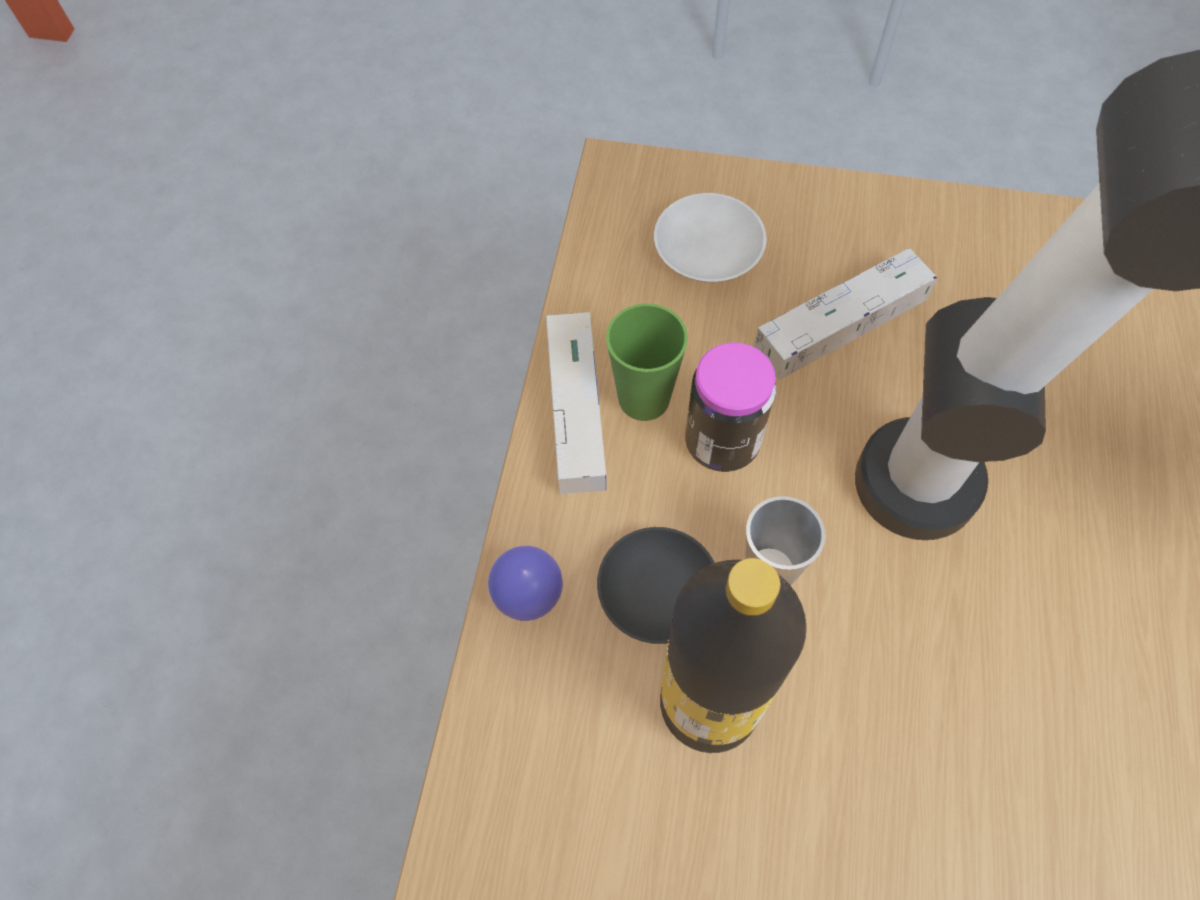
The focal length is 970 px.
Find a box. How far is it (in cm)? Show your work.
Location: (844, 312)
Edges: (832, 288), (858, 336)
Span in the image = √((858 − 832)² + (336 − 288)²) = 55 px
Real span ≈ 5.6 cm
Distance = focal length × real span / span in the image = 970 × 5.6 / 55 = 98.8 cm
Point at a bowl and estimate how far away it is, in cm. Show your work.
Location: (710, 237)
Edges: (654, 237), (765, 237)
Span in the image = 765 − 654 = 111 px
Real span ≈ 12.1 cm
Distance = focal length × real span / span in the image = 970 × 12.1 / 111 = 105.7 cm
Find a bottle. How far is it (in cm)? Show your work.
Location: (729, 652)
Edges: (668, 645), (793, 666)
Span in the image = √((793 − 668)² + (666 − 645)²) = 127 px
Real span ≈ 8.1 cm
Distance = focal length × real span / span in the image = 970 × 8.1 / 127 = 61.9 cm
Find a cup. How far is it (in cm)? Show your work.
Location: (646, 348)
Edges: (624, 412), (656, 304)
Span in the image = √((656 − 624)² + (412 − 304)²) = 113 px
Real span ≈ 11.3 cm
Distance = focal length × real span / span in the image = 970 × 11.3 / 113 = 97.0 cm
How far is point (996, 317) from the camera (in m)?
0.68
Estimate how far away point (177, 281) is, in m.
2.07
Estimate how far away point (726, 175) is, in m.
1.12
